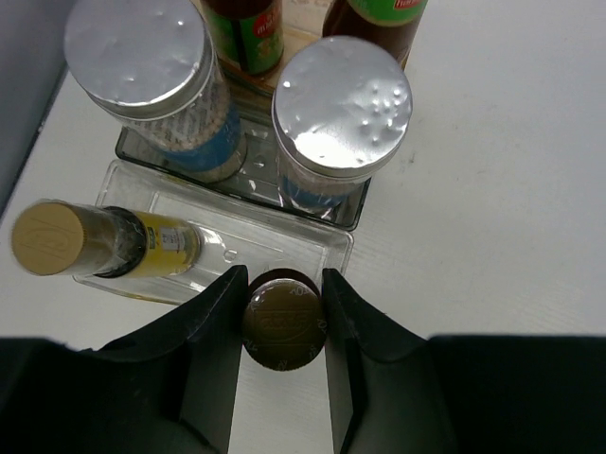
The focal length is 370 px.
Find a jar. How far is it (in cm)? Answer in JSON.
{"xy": [142, 57], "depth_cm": 14.5}
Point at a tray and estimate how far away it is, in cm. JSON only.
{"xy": [261, 238], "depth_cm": 29.5}
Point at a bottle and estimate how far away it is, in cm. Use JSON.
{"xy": [385, 23], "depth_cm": 17.4}
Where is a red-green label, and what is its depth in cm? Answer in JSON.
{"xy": [249, 43], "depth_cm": 24.1}
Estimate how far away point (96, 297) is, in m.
0.288
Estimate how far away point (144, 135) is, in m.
0.177
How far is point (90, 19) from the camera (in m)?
0.145
